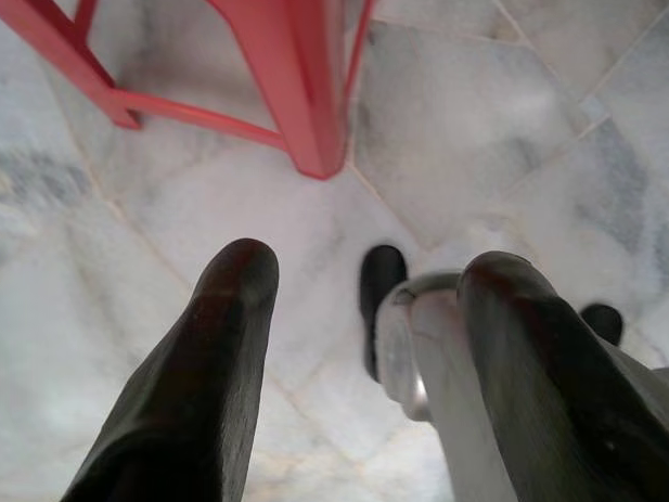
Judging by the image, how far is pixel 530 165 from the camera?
64.6 centimetres

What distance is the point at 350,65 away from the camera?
1.705ft

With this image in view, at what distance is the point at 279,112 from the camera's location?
397 mm

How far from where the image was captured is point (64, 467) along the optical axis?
65.5cm

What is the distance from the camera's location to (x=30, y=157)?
2.079 ft

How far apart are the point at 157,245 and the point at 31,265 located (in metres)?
0.185

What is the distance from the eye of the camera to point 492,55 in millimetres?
643

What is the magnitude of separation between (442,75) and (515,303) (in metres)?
0.634

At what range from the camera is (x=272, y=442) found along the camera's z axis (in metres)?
0.650

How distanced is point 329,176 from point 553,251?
0.350 metres

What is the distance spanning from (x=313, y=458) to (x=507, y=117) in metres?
0.578

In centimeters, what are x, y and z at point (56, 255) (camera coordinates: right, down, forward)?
(-40.3, 0.6, 64.0)

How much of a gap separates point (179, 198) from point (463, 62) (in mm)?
458

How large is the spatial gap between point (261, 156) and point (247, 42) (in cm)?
36.3

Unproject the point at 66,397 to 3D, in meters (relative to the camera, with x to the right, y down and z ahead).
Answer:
(-0.395, 0.216, 0.649)

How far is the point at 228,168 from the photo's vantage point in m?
0.636

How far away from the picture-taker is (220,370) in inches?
2.42

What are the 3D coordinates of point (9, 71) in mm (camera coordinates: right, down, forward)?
(-461, -255, 629)
